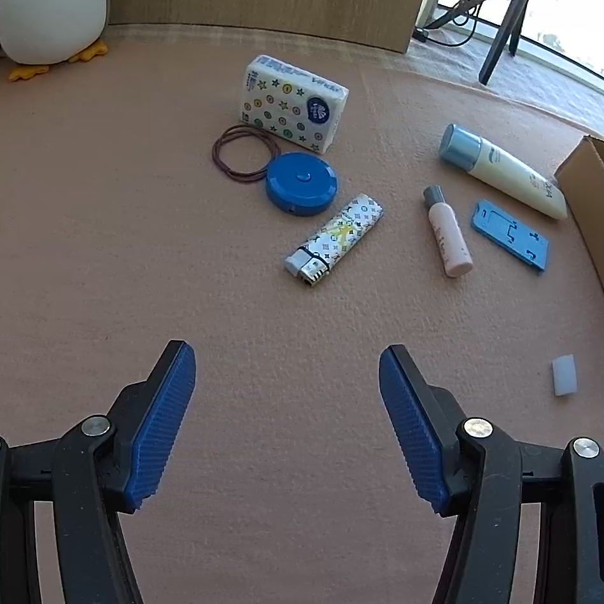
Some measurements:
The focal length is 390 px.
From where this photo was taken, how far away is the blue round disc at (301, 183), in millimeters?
261 mm

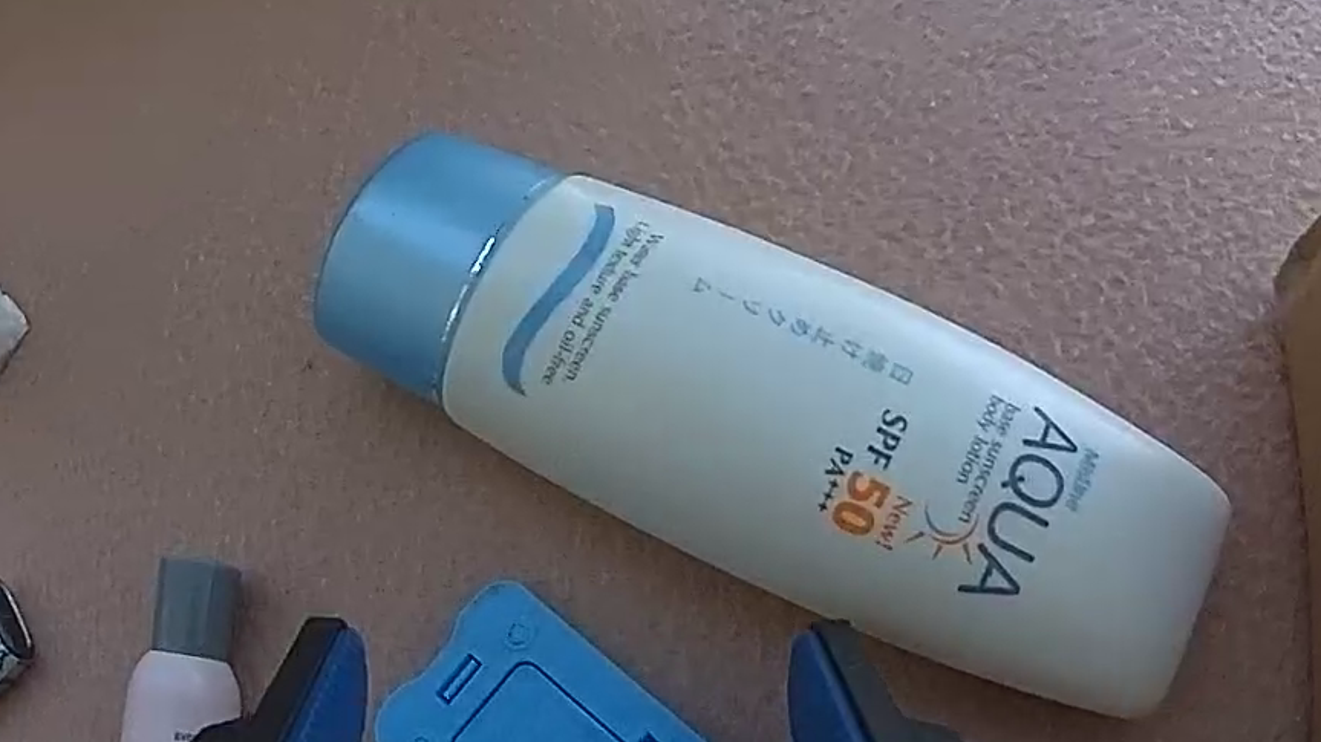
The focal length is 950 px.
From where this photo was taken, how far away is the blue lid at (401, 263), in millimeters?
141 mm

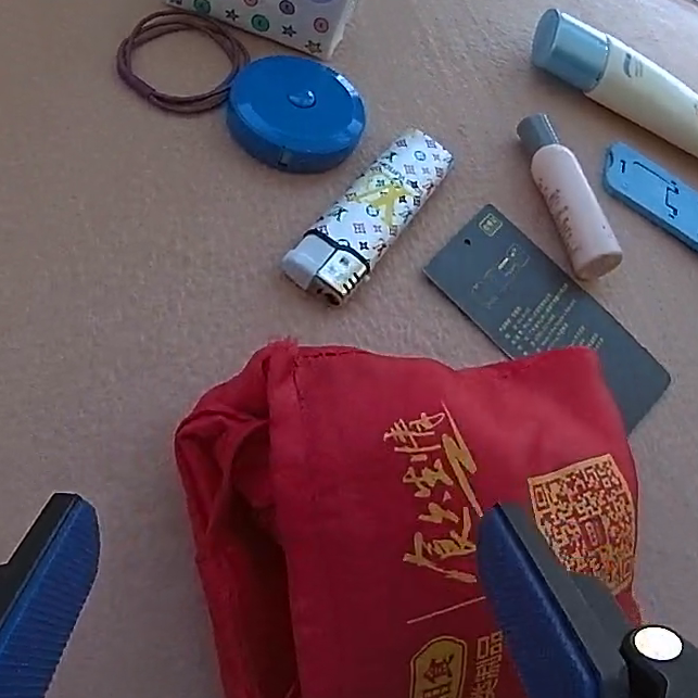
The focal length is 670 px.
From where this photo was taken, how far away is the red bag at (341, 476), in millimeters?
137 mm

